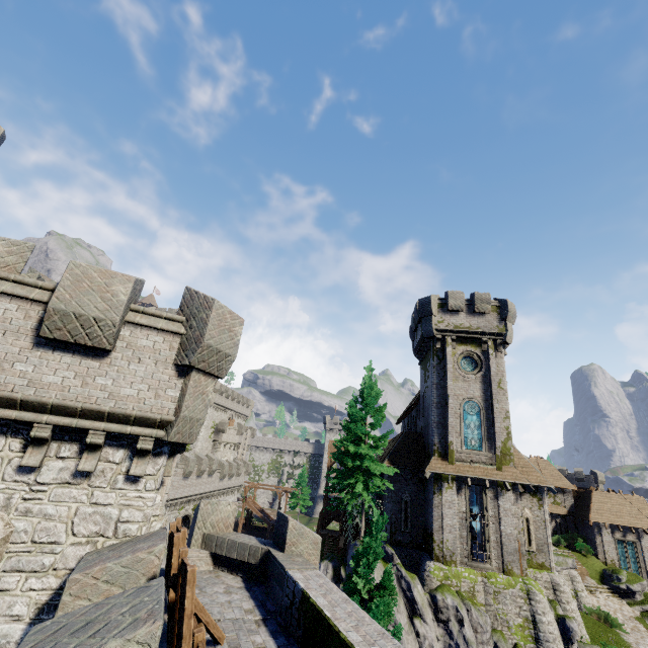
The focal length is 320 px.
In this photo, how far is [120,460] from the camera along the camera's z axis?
7465mm

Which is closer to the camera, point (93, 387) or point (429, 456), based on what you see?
point (93, 387)

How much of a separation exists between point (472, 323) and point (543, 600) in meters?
18.8

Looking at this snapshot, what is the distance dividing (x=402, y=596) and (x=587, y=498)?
32849 millimetres

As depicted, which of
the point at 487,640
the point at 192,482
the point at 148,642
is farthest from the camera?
the point at 192,482

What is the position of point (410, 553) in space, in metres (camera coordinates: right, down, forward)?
(6.55, 17.34, 24.50)

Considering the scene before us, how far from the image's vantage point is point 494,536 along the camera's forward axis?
22234 millimetres

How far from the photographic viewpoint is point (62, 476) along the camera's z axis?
697 cm

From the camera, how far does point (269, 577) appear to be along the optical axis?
10.0m

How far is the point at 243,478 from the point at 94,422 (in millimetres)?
50022

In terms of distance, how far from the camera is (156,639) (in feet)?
11.5

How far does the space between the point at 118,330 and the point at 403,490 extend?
25776mm

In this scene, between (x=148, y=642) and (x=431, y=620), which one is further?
(x=431, y=620)

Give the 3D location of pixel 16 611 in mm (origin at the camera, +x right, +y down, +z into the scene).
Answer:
(-5817, 5433, 6133)

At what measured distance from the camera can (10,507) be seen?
6512 millimetres

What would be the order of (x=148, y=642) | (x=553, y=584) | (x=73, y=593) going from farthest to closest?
(x=553, y=584) → (x=73, y=593) → (x=148, y=642)

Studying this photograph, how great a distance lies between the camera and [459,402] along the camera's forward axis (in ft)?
84.7

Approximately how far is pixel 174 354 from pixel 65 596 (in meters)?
4.70

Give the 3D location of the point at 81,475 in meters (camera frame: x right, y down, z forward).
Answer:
(-5.32, 3.32, 7.10)

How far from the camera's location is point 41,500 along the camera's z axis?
6719 millimetres

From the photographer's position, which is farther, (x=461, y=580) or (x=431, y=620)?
(x=461, y=580)

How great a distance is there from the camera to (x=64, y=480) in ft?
22.8

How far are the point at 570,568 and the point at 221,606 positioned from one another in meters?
34.6
